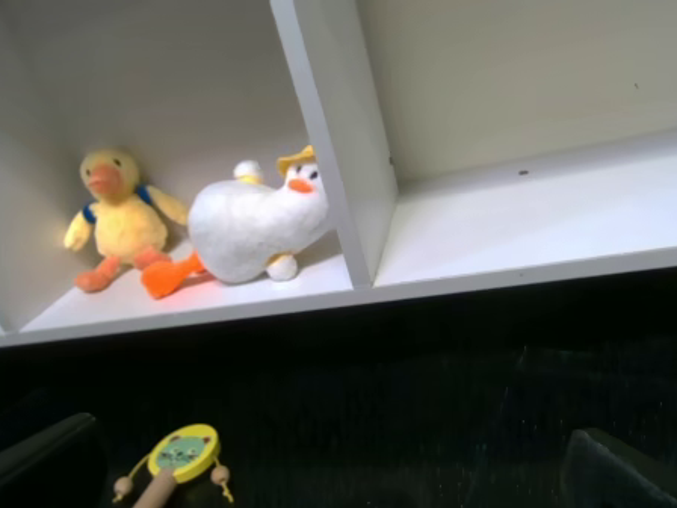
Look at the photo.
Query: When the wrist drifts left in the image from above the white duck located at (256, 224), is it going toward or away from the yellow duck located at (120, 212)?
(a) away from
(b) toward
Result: b
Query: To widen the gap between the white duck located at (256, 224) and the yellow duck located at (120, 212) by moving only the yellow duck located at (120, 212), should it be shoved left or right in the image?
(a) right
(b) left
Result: b
